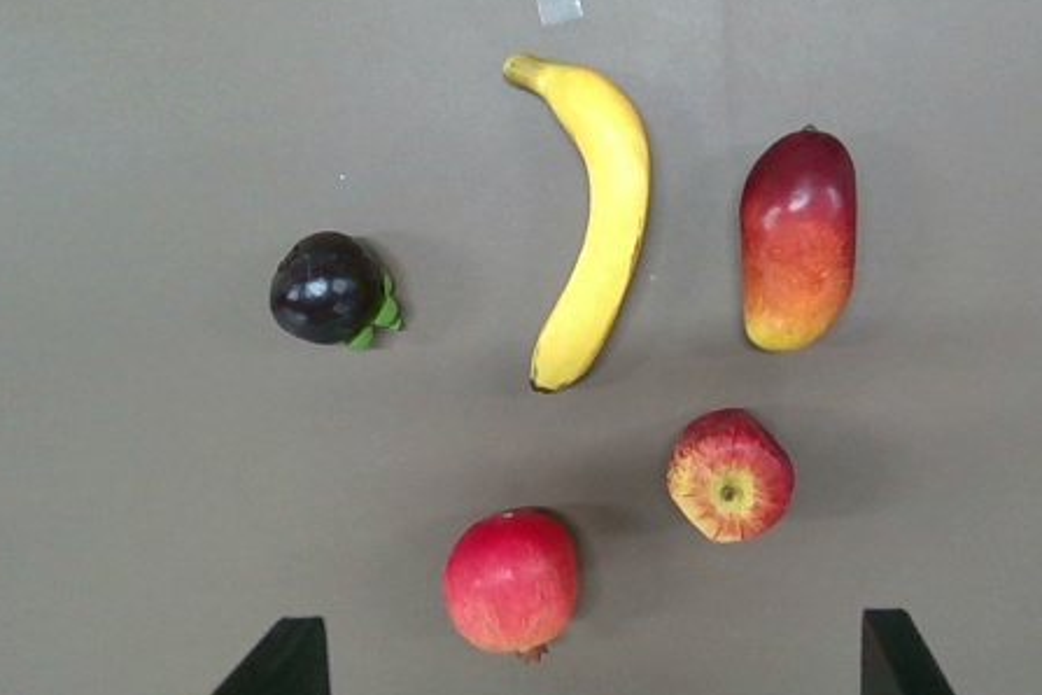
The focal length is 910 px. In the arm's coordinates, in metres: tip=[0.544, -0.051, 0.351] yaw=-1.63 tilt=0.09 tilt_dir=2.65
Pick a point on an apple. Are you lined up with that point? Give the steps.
Apple: at (730, 479)
Where the gripper would land: (665, 289)
Gap right in the image ≈ 0.036 m
Gap up in the image ≈ -0.093 m
Image right, in the arm's axes = (cos(yaw), sin(yaw)) = (cos(-1.63), sin(-1.63)) = (-0.059, -0.998)
Image up, in the arm's axes = (-sin(yaw), cos(yaw)) = (0.998, -0.059)
Move = gap right × image right + gap up × image up = 0.036 × (-0.059, -0.998) + (-0.093) × (0.998, -0.059) = (-0.095, -0.030) m
Goal = tip + move = (0.544, -0.051) + (-0.095, -0.030) = (0.449, -0.081) m
Distance to move = √((-0.095)² + (-0.030)²) = 0.100 m
Lined up (within 0.02 m)? 0.100 ≥ 0.02, so no
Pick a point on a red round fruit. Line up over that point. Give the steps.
Red round fruit: at (514, 567)
Where the gripper would land: (665, 289)
Gap right in the image ≈ -0.084 m
Gap up in the image ≈ -0.144 m
Image right, in the arm's axes = (cos(yaw), sin(yaw)) = (cos(-1.63), sin(-1.63)) = (-0.059, -0.998)
Image up, in the arm's axes = (-sin(yaw), cos(yaw)) = (0.998, -0.059)
Move = gap right × image right + gap up × image up = -0.084 × (-0.059, -0.998) + (-0.144) × (0.998, -0.059) = (-0.139, 0.092) m
Goal = tip + move = (0.544, -0.051) + (-0.139, 0.092) = (0.405, 0.041) m
Distance to move = √((-0.139)² + 0.092²) = 0.167 m
Lined up to begin with (within 0.02 m)? 0.167 ≥ 0.02, so no
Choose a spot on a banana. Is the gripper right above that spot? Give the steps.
Banana: at (595, 113)
Where the gripper would land: (665, 289)
Gap right in the image ≈ -0.035 m
Gap up in the image ≈ 0.102 m
Image right, in the arm's axes = (cos(yaw), sin(yaw)) = (cos(-1.63), sin(-1.63)) = (-0.059, -0.998)
Image up, in the arm's axes = (-sin(yaw), cos(yaw)) = (0.998, -0.059)
Move = gap right × image right + gap up × image up = -0.035 × (-0.059, -0.998) + 0.102 × (0.998, -0.059) = (0.104, 0.029) m
Goal = tip + move = (0.544, -0.051) + (0.104, 0.029) = (0.648, -0.022) m
Distance to move = √(0.104² + 0.029²) = 0.108 m
Lined up (within 0.02 m)? 0.108 ≥ 0.02, so no
